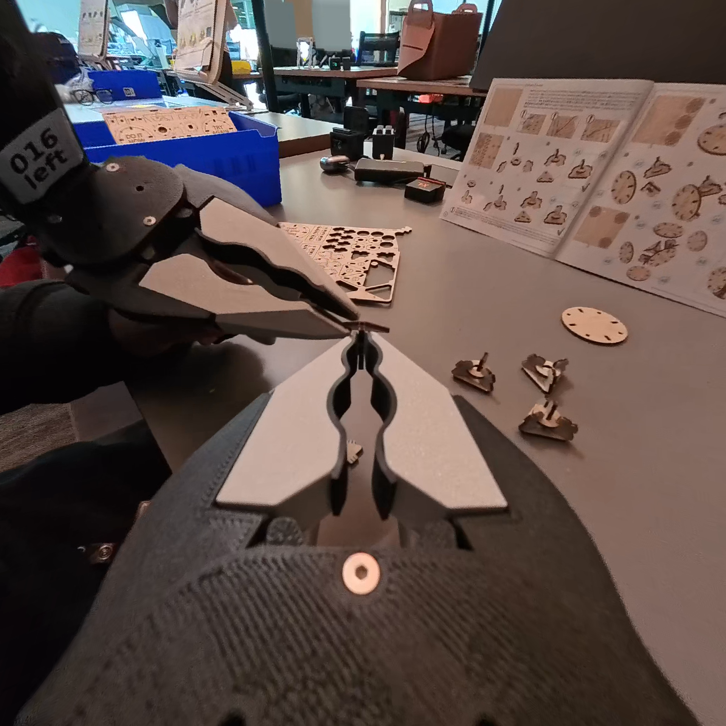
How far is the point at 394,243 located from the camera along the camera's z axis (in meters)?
0.40

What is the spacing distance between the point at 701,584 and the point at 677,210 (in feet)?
1.08

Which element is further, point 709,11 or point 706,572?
point 709,11

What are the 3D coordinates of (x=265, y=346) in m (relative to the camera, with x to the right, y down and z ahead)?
(-0.085, -0.014, 0.266)

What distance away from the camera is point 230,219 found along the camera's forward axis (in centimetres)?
16.2

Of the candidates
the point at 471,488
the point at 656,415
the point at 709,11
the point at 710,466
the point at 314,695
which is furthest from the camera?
the point at 709,11

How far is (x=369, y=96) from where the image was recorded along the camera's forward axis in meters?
2.17

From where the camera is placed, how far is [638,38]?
0.30 metres

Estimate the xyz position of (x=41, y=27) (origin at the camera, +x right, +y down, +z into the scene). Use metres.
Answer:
(-3.369, -3.515, 3.194)

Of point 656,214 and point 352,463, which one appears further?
point 656,214

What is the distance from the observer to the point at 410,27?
1.74 meters

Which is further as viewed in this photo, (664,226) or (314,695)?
(664,226)

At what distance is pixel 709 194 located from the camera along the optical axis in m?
0.28

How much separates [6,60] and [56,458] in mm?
312

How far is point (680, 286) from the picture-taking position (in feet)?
1.00

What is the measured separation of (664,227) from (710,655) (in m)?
0.35

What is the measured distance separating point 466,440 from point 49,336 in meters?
0.28

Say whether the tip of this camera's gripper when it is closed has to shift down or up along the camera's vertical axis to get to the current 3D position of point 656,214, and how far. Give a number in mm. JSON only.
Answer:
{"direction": "up", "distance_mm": 135}

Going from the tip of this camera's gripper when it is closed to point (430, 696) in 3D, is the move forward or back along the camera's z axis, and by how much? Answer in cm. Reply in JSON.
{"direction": "back", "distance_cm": 11.4}

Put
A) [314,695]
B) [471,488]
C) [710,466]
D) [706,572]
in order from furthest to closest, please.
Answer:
[710,466] → [706,572] → [471,488] → [314,695]

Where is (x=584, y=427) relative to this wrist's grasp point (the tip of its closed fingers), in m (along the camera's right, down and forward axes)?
(0.152, 0.058, 0.056)

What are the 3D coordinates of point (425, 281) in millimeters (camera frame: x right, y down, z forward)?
(70, -91, 340)

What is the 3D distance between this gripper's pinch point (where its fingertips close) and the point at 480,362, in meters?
0.12

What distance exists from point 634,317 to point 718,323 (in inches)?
2.87

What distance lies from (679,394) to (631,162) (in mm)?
246

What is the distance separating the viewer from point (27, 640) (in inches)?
5.71

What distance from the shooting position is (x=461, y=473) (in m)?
0.07
